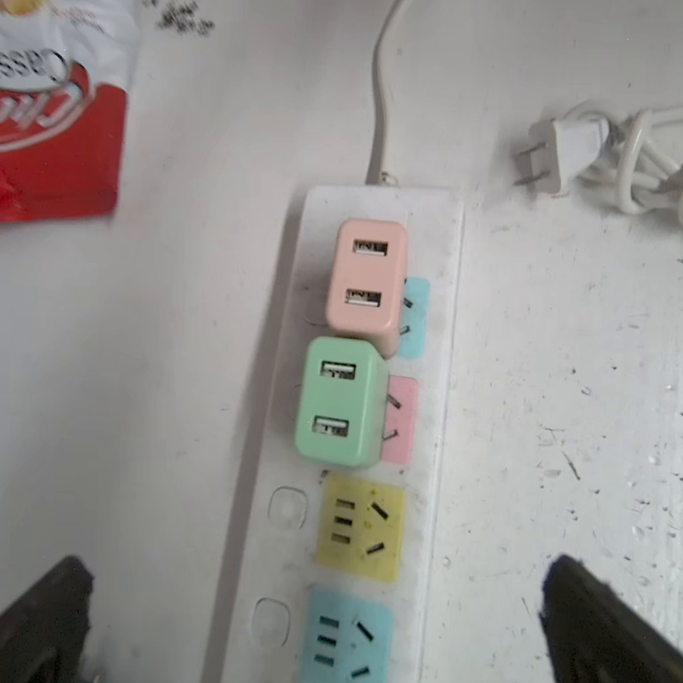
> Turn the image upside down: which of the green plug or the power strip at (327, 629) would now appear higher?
the power strip
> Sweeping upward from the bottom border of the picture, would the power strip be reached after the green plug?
no
